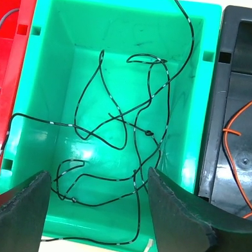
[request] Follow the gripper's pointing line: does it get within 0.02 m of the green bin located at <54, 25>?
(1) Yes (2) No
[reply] 2
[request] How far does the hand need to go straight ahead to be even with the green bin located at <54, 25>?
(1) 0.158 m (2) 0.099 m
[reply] 2
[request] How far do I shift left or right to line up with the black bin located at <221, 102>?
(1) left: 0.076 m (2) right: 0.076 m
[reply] 2
